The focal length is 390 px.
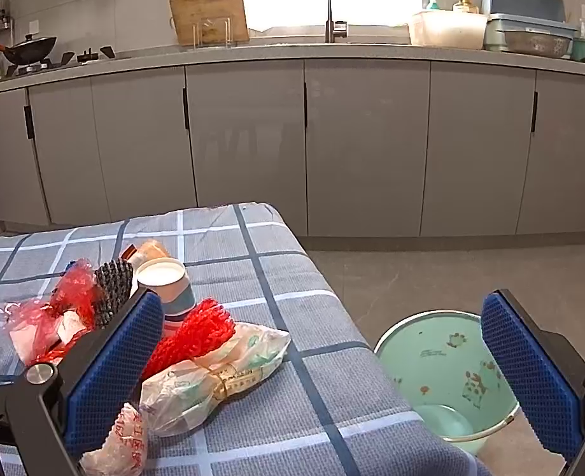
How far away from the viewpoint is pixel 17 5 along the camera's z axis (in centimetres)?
168.3

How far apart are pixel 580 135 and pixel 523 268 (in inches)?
22.06

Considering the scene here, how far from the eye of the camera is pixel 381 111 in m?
1.238

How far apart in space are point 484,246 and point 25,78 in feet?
6.807

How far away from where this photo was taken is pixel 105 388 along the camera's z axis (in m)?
0.086

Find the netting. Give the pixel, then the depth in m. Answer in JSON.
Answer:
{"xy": [192, 330], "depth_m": 0.333}

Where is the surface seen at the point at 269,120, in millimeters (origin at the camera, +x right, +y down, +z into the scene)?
(-81, -400, 1302)

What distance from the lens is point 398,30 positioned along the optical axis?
1.579 meters

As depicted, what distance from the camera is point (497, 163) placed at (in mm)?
1264

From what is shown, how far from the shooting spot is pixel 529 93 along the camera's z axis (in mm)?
1127

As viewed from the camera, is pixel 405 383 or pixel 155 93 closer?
pixel 405 383

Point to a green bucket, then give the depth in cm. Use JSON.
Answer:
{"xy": [444, 375], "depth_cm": 59.2}

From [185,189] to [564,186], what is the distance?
148.5 cm

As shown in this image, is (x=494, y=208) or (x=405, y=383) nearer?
(x=405, y=383)

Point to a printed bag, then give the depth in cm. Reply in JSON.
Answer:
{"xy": [211, 371], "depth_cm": 32.9}

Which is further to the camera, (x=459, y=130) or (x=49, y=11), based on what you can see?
(x=49, y=11)

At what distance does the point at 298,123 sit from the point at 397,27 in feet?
2.574

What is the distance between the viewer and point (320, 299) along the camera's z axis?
1.546ft

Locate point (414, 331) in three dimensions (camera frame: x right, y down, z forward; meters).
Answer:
(0.180, 0.144, 0.561)

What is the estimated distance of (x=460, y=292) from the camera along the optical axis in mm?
1237
